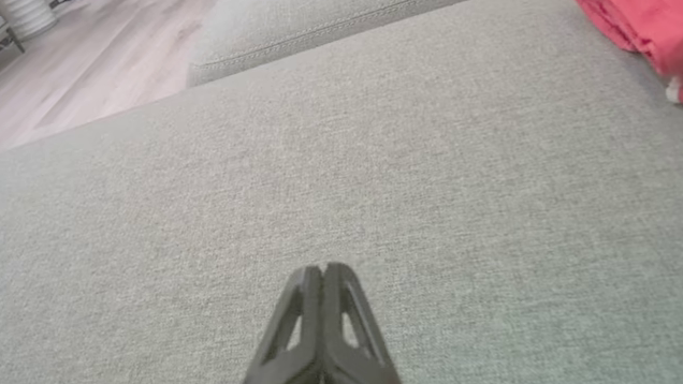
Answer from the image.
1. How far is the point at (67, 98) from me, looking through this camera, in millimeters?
1911 mm
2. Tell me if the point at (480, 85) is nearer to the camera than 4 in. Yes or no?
No
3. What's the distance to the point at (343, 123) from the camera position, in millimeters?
289 mm
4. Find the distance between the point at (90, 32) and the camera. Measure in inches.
104.3 in
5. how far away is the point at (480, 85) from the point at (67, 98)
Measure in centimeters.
197.1 cm
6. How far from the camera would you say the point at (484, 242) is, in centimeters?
19.6 cm
